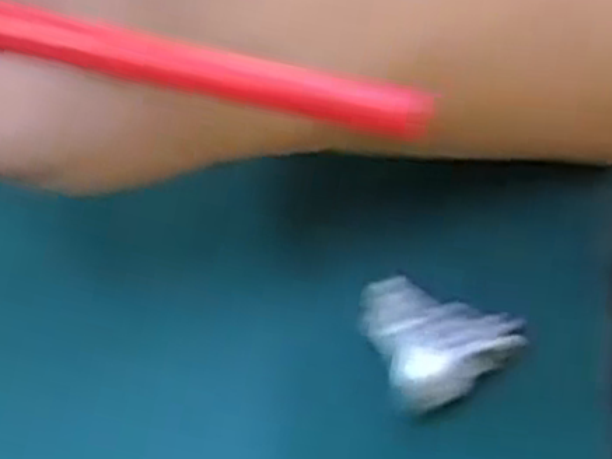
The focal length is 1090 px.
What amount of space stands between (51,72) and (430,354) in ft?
0.43

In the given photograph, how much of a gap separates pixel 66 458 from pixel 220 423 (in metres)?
0.07

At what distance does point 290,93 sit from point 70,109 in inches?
1.77

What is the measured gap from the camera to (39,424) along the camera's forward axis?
1.530ft

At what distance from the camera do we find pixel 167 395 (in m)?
0.47

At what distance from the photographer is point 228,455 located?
47.5 cm

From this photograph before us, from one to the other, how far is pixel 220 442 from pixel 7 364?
0.10 meters

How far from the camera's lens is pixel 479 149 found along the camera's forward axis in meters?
0.30

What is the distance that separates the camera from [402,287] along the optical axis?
306 millimetres

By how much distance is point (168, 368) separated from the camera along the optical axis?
474mm

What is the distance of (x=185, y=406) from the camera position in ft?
1.56

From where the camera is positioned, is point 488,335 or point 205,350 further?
point 205,350

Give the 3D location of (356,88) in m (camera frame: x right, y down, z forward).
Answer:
(0.009, -0.026, 0.199)

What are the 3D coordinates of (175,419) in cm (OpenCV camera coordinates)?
(-5.7, 8.3, 47.4)

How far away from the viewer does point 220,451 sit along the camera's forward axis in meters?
0.47

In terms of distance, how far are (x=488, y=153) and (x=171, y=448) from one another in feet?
0.77

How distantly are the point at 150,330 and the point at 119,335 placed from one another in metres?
0.01

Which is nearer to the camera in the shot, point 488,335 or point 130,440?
point 488,335

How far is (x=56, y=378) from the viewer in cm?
46.8

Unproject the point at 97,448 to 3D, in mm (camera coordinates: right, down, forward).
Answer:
(-90, 95, 469)
